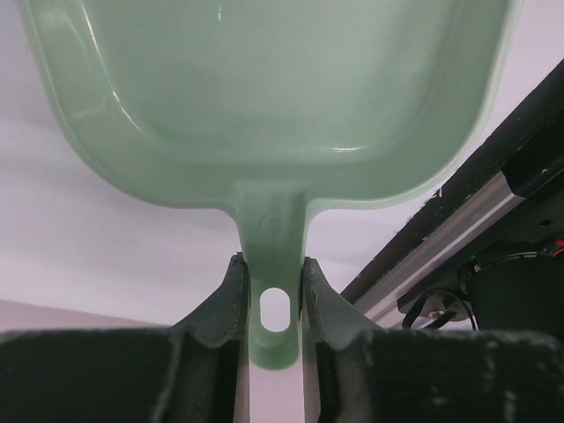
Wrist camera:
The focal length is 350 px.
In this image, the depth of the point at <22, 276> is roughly 31.7 cm.
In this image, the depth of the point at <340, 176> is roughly 13.5 cm.
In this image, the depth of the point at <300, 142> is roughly 14.2 cm.
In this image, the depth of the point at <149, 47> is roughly 12.6 cm.
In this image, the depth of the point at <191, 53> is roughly 12.8 cm.
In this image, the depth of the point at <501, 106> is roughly 15.9 cm.
